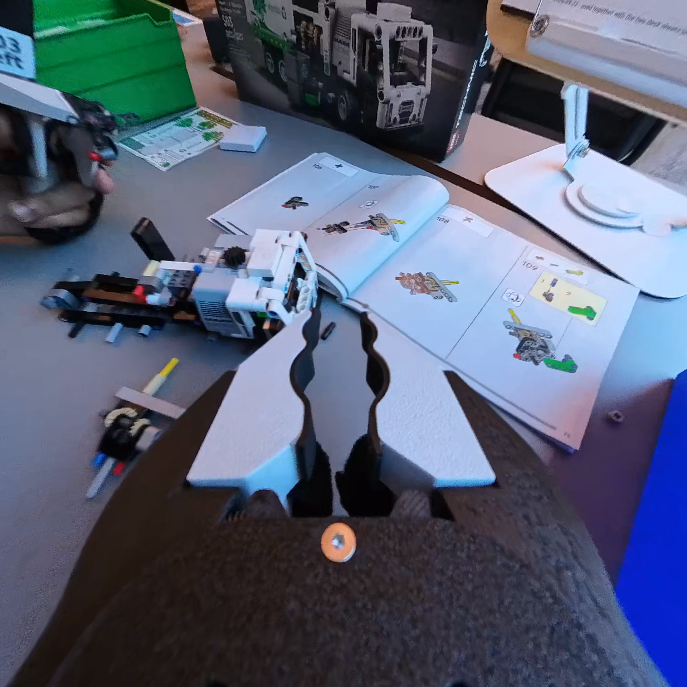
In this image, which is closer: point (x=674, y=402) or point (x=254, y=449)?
point (x=254, y=449)
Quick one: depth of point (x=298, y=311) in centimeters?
~20.6 centimeters
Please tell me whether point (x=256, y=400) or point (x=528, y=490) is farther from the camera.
point (x=256, y=400)
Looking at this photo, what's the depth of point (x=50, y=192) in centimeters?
~24.7 centimeters
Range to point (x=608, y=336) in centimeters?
~22.8 centimeters
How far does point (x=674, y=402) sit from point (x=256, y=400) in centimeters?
~27.5 centimeters
